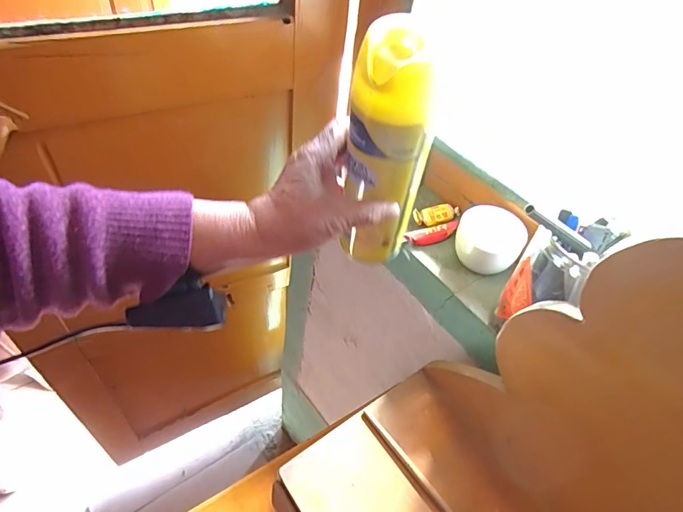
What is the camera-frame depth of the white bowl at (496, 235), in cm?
47.9
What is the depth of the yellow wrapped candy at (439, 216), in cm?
53.0
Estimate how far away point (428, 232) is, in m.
0.51
